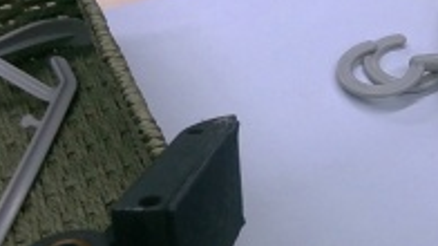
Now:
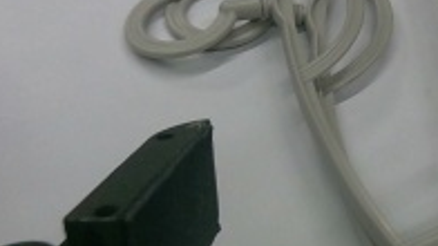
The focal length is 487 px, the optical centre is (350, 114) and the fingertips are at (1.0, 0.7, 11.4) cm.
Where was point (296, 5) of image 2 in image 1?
out of view
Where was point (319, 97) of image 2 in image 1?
out of view
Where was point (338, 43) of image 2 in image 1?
out of view
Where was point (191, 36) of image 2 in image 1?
[388, 82]
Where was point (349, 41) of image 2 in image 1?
out of view
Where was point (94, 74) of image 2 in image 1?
[318, 108]
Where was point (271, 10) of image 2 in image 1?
out of view
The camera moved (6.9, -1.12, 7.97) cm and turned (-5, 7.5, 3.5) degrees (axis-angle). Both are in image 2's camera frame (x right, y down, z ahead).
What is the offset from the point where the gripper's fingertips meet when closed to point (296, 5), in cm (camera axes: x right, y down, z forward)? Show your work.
Same point in image 1: out of view, so can't triangulate
Estimated depth ≈ 29.6 cm
Right of the camera = (x - centre x) * depth / focal length = (296 - 350) * 29.6 / 487 = -3.3 cm
Down from the camera = (y - centre y) * depth / focal length = (5 - 114) * 29.6 / 487 = -6.6 cm
From the fingertips = (right, down, depth) - fingertips = (-3.3, -6.6, 29.6) - (1.0, 0.7, 11.4) = (-4.3, -7.3, 18.2) cm
Would the fingertips close on that exact spot? no
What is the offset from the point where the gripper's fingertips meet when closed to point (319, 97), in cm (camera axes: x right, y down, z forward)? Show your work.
Same point in image 1: out of view, so can't triangulate
Estimated depth ≈ 25.4 cm
Right of the camera = (x - centre x) * depth / focal length = (319 - 350) * 25.4 / 487 = -1.6 cm
Down from the camera = (y - centre y) * depth / focal length = (97 - 114) * 25.4 / 487 = -0.9 cm
From the fingertips = (right, down, depth) - fingertips = (-1.6, -0.9, 25.4) - (1.0, 0.7, 11.4) = (-2.6, -1.6, 14.0) cm
Would the fingertips close on that exact spot? no
